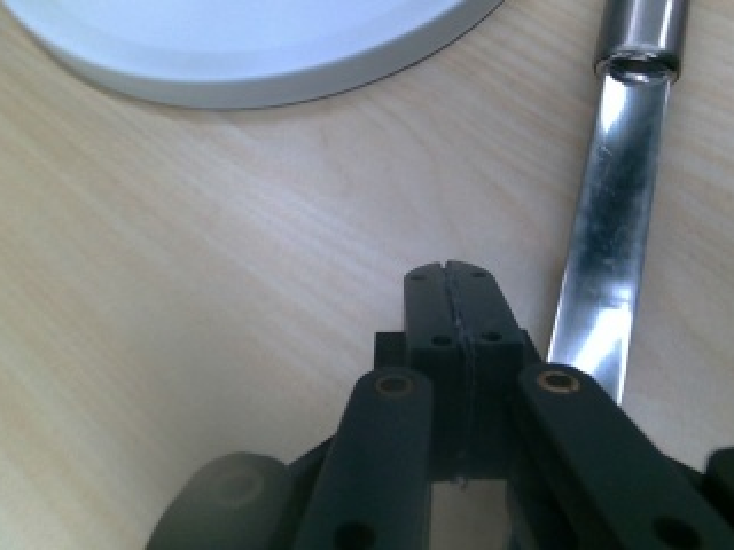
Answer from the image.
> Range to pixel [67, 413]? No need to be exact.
5 inches.
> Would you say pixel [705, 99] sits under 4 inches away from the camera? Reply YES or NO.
NO.
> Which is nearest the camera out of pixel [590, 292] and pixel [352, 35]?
Pixel [590, 292].
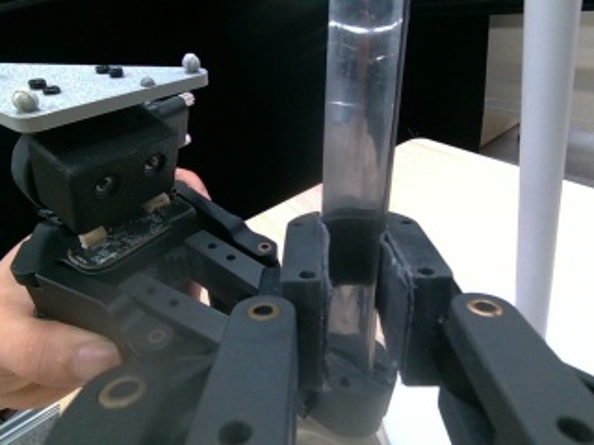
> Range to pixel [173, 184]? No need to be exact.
7 inches.
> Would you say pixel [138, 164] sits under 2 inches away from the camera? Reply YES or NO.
NO.
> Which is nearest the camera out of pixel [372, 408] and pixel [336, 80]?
Pixel [336, 80].
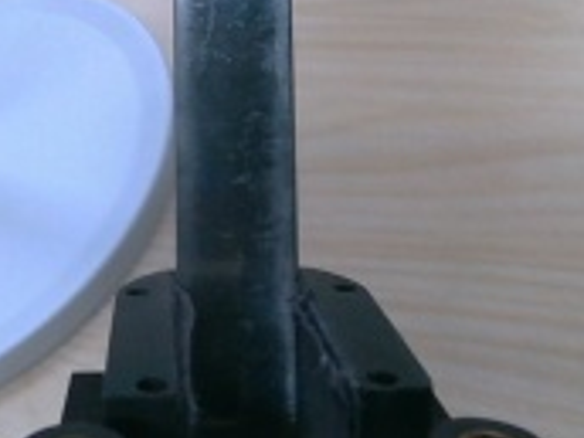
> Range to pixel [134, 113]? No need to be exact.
10 inches.
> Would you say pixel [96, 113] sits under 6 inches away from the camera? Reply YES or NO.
NO.
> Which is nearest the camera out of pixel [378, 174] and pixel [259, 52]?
Pixel [259, 52].
